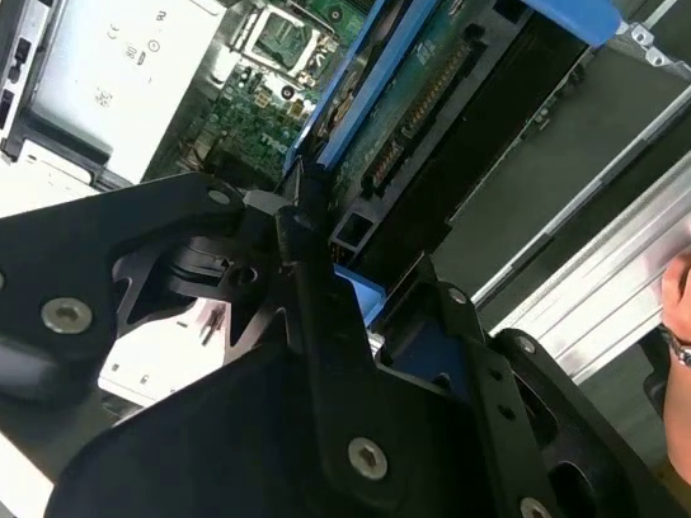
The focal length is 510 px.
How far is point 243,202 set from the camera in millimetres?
113

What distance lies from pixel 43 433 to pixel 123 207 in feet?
0.138

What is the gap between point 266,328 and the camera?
96mm

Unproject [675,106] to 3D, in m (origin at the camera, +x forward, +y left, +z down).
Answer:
(0.283, -0.183, -0.085)

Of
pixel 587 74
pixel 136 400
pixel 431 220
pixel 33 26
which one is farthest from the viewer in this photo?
pixel 136 400

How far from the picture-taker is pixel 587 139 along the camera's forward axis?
354 millimetres

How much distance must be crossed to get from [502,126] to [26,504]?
0.358ft

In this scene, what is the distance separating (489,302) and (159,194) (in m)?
0.293

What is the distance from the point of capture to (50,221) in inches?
3.06

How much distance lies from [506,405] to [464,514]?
23 millimetres

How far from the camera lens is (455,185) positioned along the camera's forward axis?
121 mm

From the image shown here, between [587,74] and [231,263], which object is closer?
[231,263]

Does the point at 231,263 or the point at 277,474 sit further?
the point at 231,263

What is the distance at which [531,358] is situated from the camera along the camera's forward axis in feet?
0.375

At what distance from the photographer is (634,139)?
29.5cm

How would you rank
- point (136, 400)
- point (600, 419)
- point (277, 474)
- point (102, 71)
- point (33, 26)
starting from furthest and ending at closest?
point (136, 400), point (102, 71), point (33, 26), point (600, 419), point (277, 474)

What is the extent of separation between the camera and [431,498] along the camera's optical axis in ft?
0.231

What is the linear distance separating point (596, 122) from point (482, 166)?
0.947ft

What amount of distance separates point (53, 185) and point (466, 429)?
1.021ft

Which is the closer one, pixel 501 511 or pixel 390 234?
pixel 501 511

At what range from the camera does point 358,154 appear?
13.7 cm

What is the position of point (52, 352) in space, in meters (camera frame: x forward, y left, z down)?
(0.061, 0.036, 0.012)

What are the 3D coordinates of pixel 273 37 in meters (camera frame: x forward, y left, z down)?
(0.401, 0.058, -0.181)
